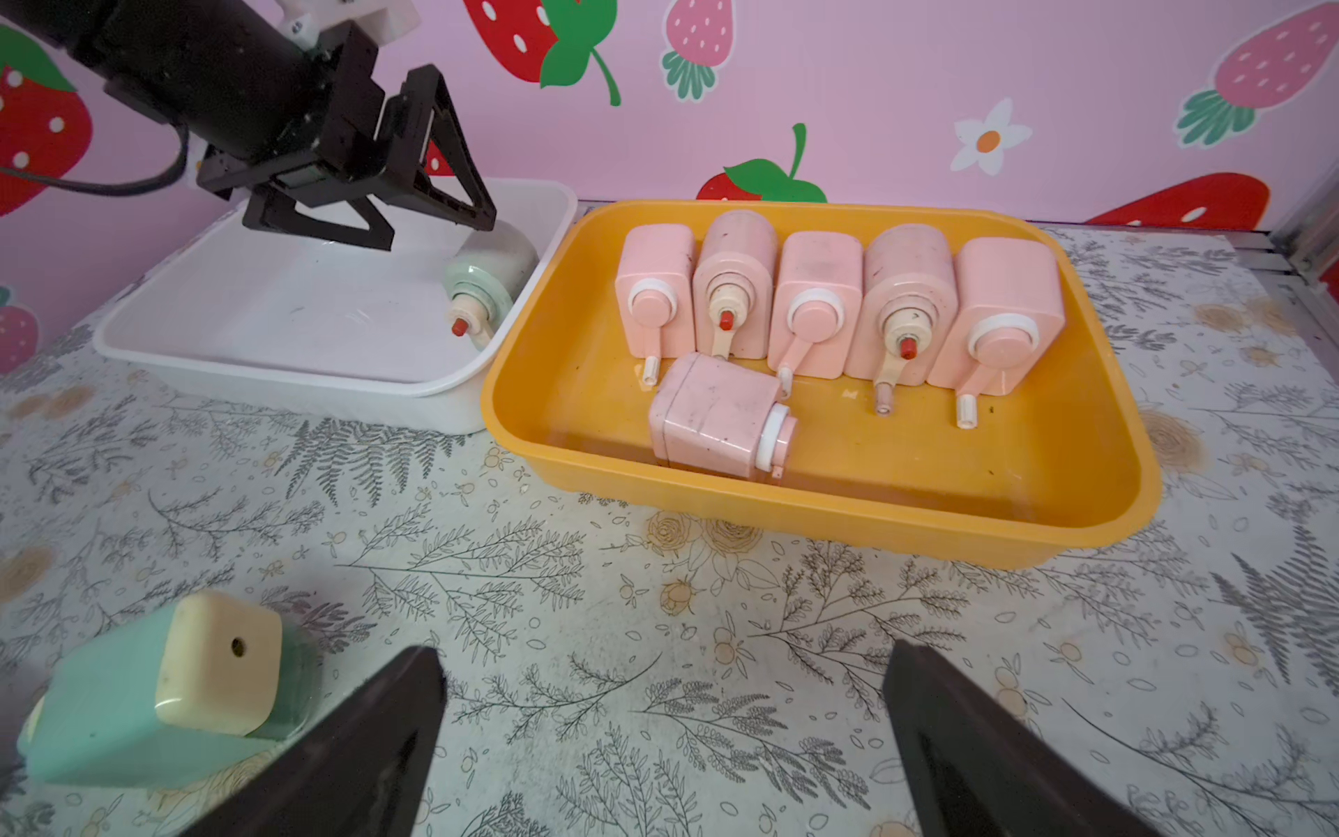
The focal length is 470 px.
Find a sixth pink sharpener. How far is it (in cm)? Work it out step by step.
Pixel: (713, 412)
Endpoints: (654, 401), (793, 432)
Span in the image = sqrt((793 - 654)^2 + (432 - 401)^2) = 142 px
Actual span ≈ 7.5 cm
Distance = focal length * actual span / span in the image = 470 * 7.5 / 142 = 24.8 cm
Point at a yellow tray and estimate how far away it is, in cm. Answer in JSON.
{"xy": [869, 506], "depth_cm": 21.8}
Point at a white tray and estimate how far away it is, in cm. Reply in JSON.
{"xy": [290, 310], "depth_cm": 48.1}
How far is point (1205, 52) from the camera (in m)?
0.365
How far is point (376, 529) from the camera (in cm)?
32.2
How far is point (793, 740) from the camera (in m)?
0.228
